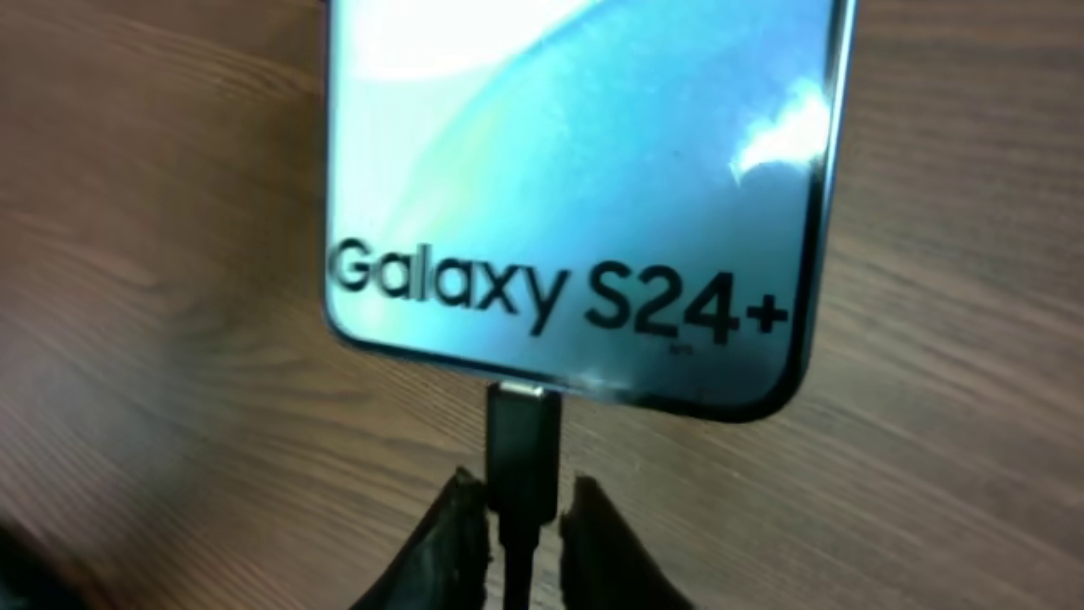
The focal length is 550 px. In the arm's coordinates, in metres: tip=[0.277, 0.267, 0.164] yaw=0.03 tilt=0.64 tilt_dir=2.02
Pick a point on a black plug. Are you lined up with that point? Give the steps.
Black plug: pixel (520, 405)
Going straight down, the gripper lands at: (535, 504)
Gap right in the picture ≈ 0.002 m
Gap up in the picture ≈ 0.017 m
Picture right, in the arm's axes = (cos(yaw), sin(yaw)) = (cos(0.03), sin(0.03)) = (1.000, 0.030)
Picture up, in the arm's axes = (-sin(yaw), cos(yaw)) = (-0.030, 1.000)
Move = gap right · picture right + gap up · picture up = 0.002 · (1.000, 0.030) + 0.017 · (-0.030, 1.000) = (0.001, 0.017) m
Target = tip + move = (0.277, 0.267) + (0.001, 0.017) = (0.278, 0.284) m
Length of the move = √(0.001² + 0.017²) = 0.017 m
Lined up (within 0.02 m)? 0.017 < 0.02, so yes
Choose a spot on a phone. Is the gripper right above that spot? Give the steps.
Phone: pixel (581, 143)
Going straight down, the gripper lands at: (535, 504)
Gap right in the picture ≈ 0.014 m
Gap up in the picture ≈ 0.052 m
Picture right, in the arm's axes = (cos(yaw), sin(yaw)) = (cos(0.03), sin(0.03)) = (1.000, 0.030)
Picture up, in the arm's axes = (-sin(yaw), cos(yaw)) = (-0.030, 1.000)
Move = gap right · picture right + gap up · picture up = 0.014 · (1.000, 0.030) + 0.052 · (-0.030, 1.000) = (0.012, 0.052) m
Target = tip + move = (0.277, 0.267) + (0.012, 0.052) = (0.289, 0.319) m
Length of the move = √(0.012² + 0.052²) = 0.053 m
Lined up (within 0.02 m)? 0.053 ≥ 0.02, so no
